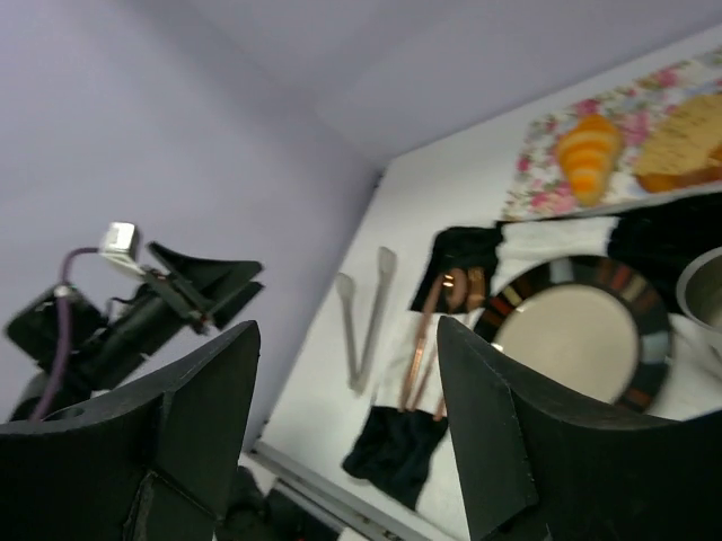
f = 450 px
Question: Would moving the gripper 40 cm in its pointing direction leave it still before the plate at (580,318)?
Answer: No

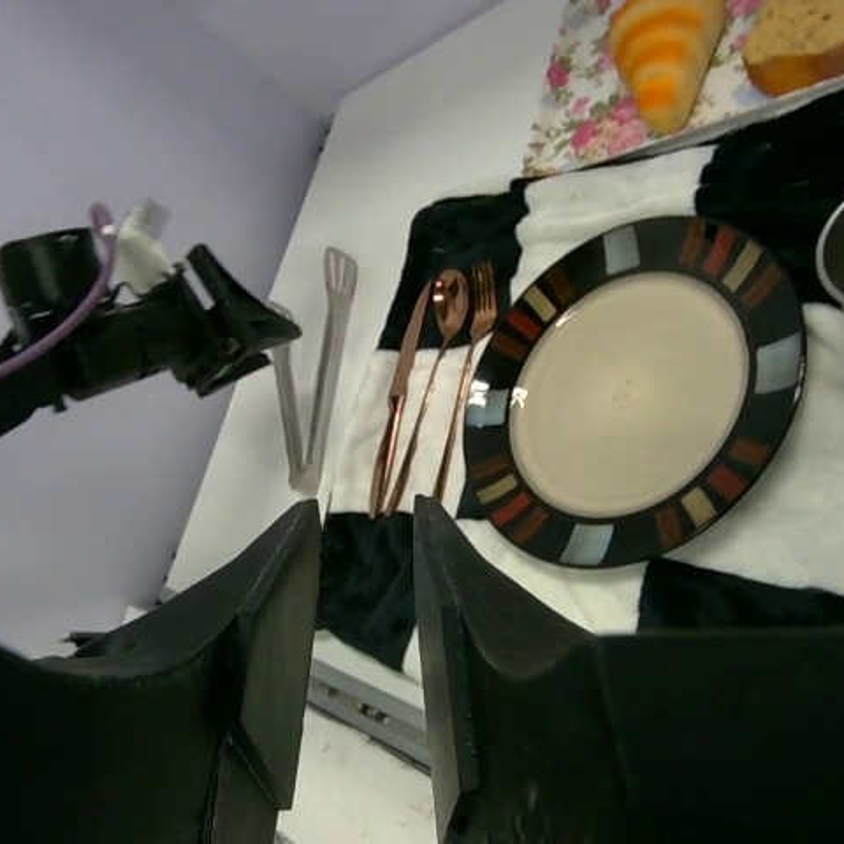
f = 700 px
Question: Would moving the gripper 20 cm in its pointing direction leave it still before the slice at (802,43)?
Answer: Yes

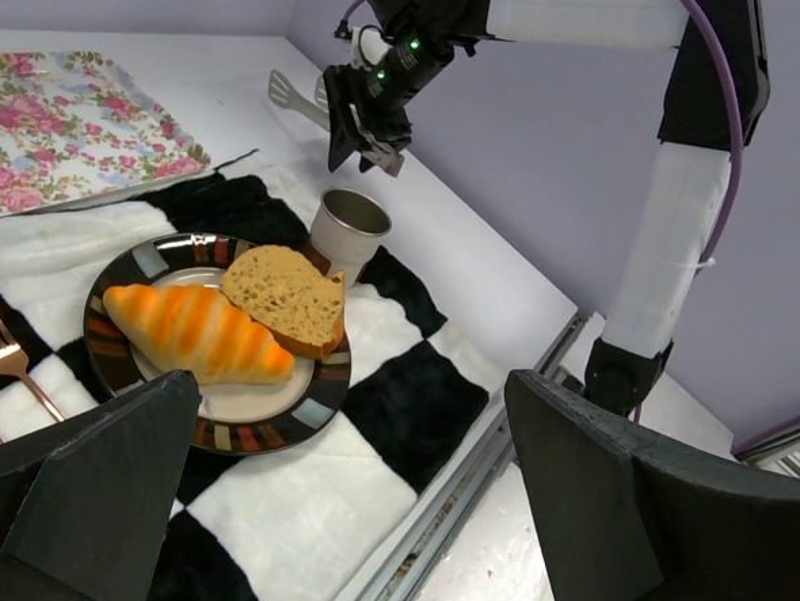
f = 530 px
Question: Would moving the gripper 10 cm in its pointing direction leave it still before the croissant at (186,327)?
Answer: Yes

